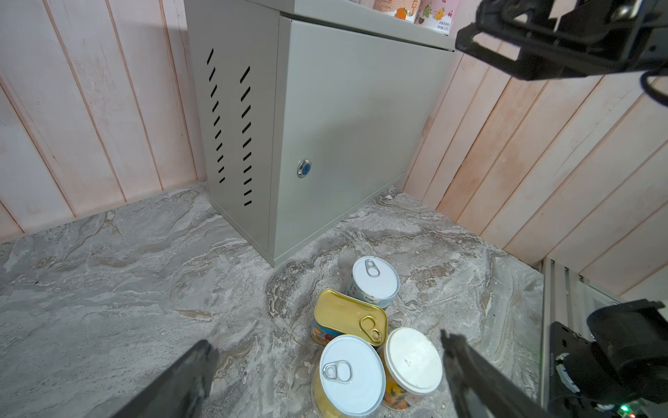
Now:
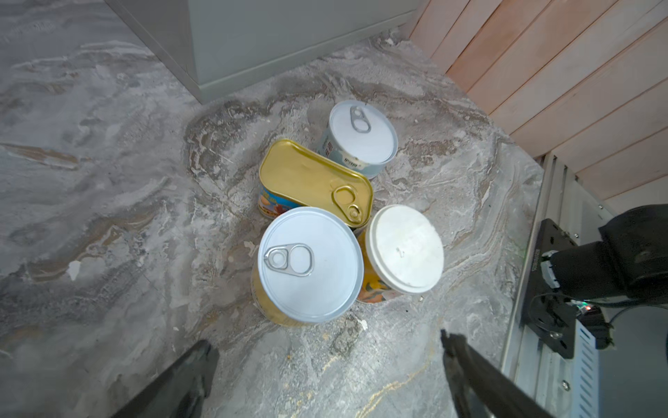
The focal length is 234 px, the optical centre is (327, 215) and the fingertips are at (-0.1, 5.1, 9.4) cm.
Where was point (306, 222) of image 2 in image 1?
[345, 345]
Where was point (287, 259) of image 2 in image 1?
[336, 371]
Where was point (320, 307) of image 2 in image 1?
[360, 405]
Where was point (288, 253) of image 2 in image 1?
[336, 367]
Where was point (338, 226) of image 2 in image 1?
[365, 346]
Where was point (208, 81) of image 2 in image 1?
[279, 255]
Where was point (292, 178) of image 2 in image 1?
[333, 314]
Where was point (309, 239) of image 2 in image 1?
[348, 356]
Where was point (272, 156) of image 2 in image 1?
[320, 301]
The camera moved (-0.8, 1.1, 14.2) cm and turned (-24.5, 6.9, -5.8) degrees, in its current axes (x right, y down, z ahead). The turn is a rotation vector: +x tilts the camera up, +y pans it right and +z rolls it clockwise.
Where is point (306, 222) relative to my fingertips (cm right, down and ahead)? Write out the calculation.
Match in image 1: (345, 345)
Lens distortion: small, but non-square pixels can throw off triangulation
Depth by eye ≈ 17.2 cm
Right of the camera = (x − centre x) × depth / focal length = (306 − 327) × 17.2 / 234 = -1.5 cm
Down from the camera = (y − centre y) × depth / focal length = (222 − 215) × 17.2 / 234 = 0.5 cm
From the fingertips = (right, down, depth) − fingertips = (-1.5, 0.5, 17.2) − (-0.1, 5.1, 9.4) = (-1.4, -4.6, 7.8) cm
Is that point where the fingertips would close? no
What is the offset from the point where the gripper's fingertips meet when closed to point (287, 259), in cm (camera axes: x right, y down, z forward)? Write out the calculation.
Match in image 1: (336, 371)
Lens distortion: small, but non-square pixels can throw off triangulation
Depth by eye ≈ 15.7 cm
Right of the camera ≈ -2.6 cm
Down from the camera ≈ 2.8 cm
From the fingertips = (right, down, depth) − fingertips = (-2.6, 2.8, 15.7) − (-0.1, 5.1, 9.4) = (-2.5, -2.3, 6.3) cm
Is that point where the fingertips would close? no
